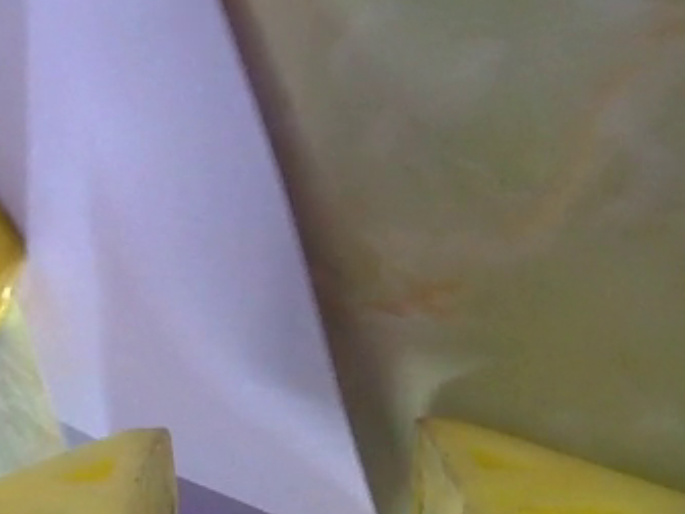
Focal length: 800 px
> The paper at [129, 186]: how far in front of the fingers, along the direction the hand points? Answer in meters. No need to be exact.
0.04 m
